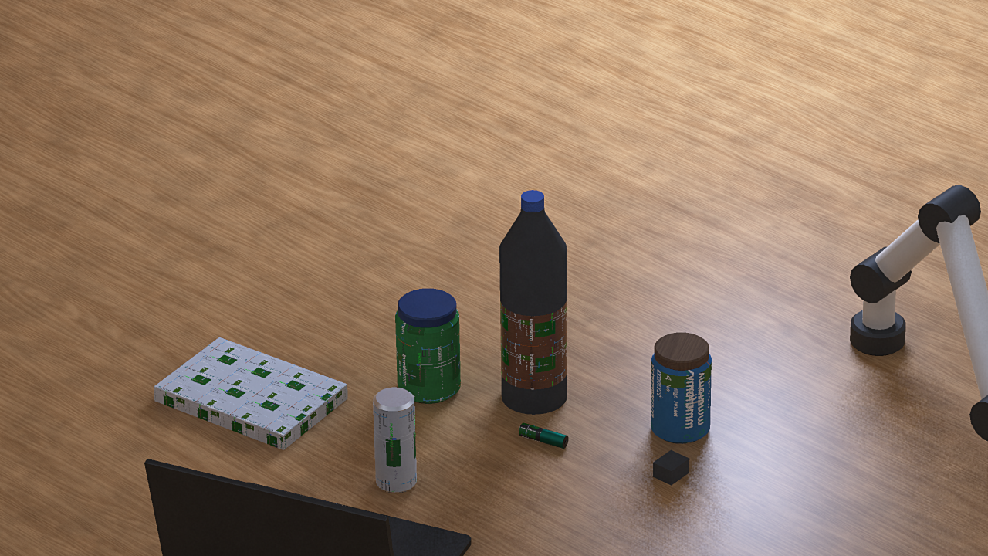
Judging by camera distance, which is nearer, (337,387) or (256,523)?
(256,523)

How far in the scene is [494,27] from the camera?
234.09 inches

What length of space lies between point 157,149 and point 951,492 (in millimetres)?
1413

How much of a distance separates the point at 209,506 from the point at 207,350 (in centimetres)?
56.1

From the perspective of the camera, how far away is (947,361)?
512.3 centimetres

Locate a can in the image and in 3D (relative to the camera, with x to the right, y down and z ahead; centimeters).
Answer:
(394,440), at (-12.6, 20.7, 482.8)

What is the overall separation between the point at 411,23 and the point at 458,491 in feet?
4.191

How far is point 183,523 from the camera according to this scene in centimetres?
463.4

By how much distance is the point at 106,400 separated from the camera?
5068 millimetres

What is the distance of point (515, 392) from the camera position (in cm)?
501.8

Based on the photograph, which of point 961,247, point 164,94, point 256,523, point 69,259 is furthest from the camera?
point 164,94

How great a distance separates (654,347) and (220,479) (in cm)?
67.0

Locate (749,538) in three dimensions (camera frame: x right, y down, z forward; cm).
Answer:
(32.2, 32.9, 478.4)

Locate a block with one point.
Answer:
(671, 467)

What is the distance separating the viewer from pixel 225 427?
5.006 m

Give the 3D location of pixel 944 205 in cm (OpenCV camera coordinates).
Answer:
(58.7, -9.5, 494.1)

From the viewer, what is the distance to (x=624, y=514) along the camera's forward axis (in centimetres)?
483.1

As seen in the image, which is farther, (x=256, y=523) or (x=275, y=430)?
(x=275, y=430)

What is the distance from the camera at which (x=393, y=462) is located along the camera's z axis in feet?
15.902
